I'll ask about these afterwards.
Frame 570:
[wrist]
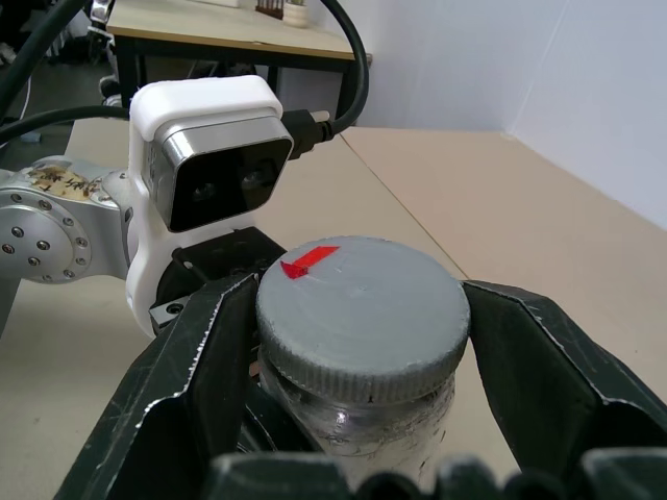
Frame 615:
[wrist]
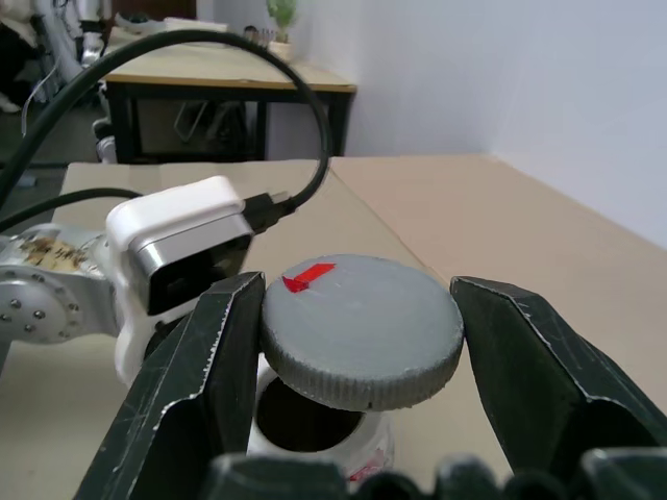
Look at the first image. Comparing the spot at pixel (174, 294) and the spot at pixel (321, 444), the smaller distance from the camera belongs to the spot at pixel (321, 444).
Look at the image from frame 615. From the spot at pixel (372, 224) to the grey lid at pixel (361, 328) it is forty-eight centimetres.
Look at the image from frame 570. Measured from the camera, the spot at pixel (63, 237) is twenty-one centimetres away.
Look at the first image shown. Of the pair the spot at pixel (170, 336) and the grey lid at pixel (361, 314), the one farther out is the grey lid at pixel (361, 314).
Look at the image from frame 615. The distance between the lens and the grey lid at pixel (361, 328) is nine centimetres.
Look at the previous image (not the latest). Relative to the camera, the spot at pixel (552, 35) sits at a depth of seventy-four centimetres.
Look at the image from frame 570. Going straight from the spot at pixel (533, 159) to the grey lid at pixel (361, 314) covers eighty centimetres.
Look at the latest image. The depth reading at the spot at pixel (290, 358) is eight centimetres.
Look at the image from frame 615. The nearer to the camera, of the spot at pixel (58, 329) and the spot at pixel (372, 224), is the spot at pixel (58, 329).
